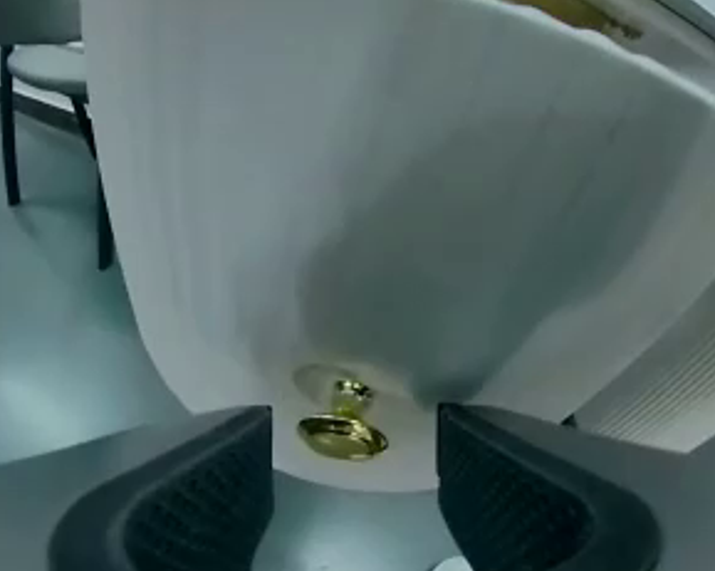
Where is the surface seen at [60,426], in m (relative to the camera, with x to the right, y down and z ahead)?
(-0.533, 0.274, 0.573)

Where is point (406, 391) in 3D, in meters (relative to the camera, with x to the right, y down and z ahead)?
(0.014, 0.032, 0.110)

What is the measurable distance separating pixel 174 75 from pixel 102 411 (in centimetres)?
75.7

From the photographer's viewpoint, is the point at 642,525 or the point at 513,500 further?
the point at 513,500

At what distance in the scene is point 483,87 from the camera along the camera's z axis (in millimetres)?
55

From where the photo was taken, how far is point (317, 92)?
0.202 feet

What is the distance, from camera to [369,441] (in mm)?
111

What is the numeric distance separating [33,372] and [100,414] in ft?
0.582

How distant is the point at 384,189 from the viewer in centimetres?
7.2

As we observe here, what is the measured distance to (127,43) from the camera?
0.214 feet

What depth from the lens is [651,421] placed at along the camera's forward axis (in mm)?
611

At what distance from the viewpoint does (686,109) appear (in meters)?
0.052

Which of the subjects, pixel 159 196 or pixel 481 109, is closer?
pixel 481 109

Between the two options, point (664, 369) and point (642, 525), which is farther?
point (664, 369)

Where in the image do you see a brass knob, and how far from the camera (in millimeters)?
(340, 426), 111 millimeters

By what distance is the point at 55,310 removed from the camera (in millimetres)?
717

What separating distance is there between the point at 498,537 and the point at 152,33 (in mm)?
134

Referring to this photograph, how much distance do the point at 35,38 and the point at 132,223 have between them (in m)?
0.720
